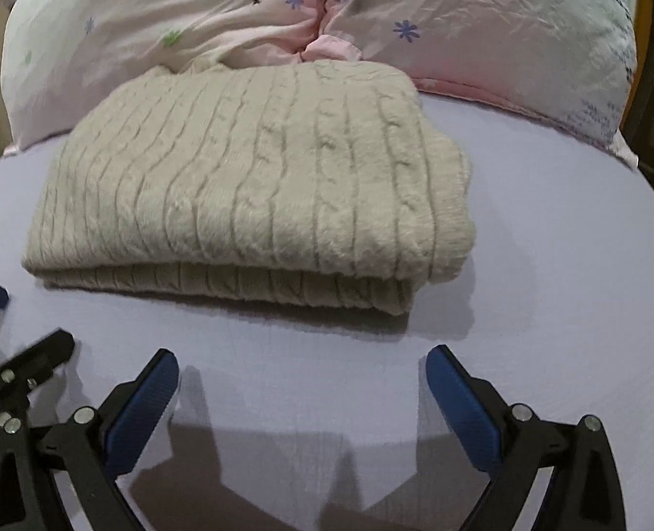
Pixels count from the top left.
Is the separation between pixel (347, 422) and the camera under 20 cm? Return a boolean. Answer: True
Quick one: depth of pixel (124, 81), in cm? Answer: 22.6 cm.
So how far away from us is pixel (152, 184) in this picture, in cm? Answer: About 11.2 cm.
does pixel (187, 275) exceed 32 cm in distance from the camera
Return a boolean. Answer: False
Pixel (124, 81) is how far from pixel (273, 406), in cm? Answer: About 34.6 cm, straight-line.
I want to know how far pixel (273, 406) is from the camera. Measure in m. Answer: I'd estimate 0.117 m.
